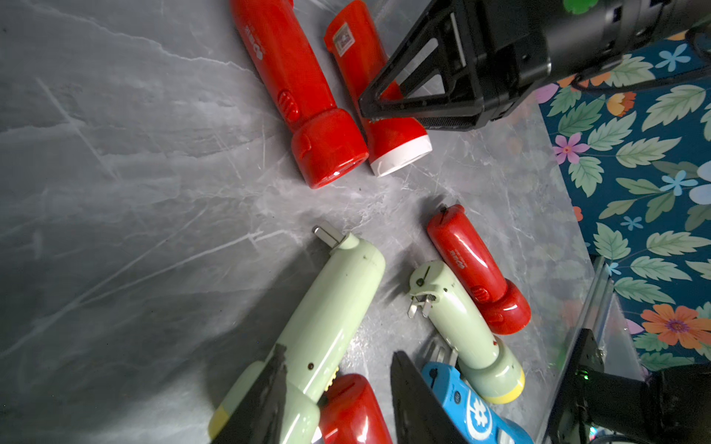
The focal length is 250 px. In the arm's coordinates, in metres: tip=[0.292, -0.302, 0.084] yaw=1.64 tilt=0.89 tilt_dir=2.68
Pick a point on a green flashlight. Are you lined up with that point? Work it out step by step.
Green flashlight: pixel (330, 304)
Going straight down, the gripper lands at: (307, 348)
Error right in the image ≈ 0.013 m
Error up in the image ≈ 0.019 m
Image right, in the arm's axes = (cos(yaw), sin(yaw)) = (cos(1.64), sin(1.64)) = (-0.069, 0.998)
Image up, in the arm's axes = (-sin(yaw), cos(yaw)) = (-0.998, -0.069)
Move = error right × image right + error up × image up = 0.013 × (-0.069, 0.998) + 0.019 × (-0.998, -0.069) = (-0.020, 0.012) m
New position = tip + move = (0.292, -0.302) + (-0.020, 0.012) = (0.272, -0.290) m
Length of the move = √((-0.020)² + 0.012²) = 0.023 m
Lined up (within 0.02 m)? 0.023 ≥ 0.02, so no
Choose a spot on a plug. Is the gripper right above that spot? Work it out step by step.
Plug: pixel (327, 234)
Going straight down, the gripper lands at: (307, 348)
Error right in the image ≈ 0.023 m
Error up in the image ≈ 0.062 m
Image right, in the arm's axes = (cos(yaw), sin(yaw)) = (cos(1.64), sin(1.64)) = (-0.069, 0.998)
Image up, in the arm's axes = (-sin(yaw), cos(yaw)) = (-0.998, -0.069)
Move = error right × image right + error up × image up = 0.023 × (-0.069, 0.998) + 0.062 × (-0.998, -0.069) = (-0.063, 0.019) m
New position = tip + move = (0.292, -0.302) + (-0.063, 0.019) = (0.229, -0.283) m
Length of the move = √((-0.063)² + 0.019²) = 0.066 m
Lined up (within 0.02 m)? 0.066 ≥ 0.02, so no
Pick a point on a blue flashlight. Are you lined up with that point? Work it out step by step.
Blue flashlight: pixel (473, 411)
Going straight down, the gripper lands at: (307, 348)
Error right in the image ≈ 0.140 m
Error up in the image ≈ -0.056 m
Image right, in the arm's axes = (cos(yaw), sin(yaw)) = (cos(1.64), sin(1.64)) = (-0.069, 0.998)
Image up, in the arm's axes = (-sin(yaw), cos(yaw)) = (-0.998, -0.069)
Move = error right × image right + error up × image up = 0.140 × (-0.069, 0.998) + (-0.056) × (-0.998, -0.069) = (0.046, 0.144) m
New position = tip + move = (0.292, -0.302) + (0.046, 0.144) = (0.338, -0.158) m
Length of the move = √(0.046² + 0.144²) = 0.151 m
Lined up (within 0.02 m)? 0.151 ≥ 0.02, so no
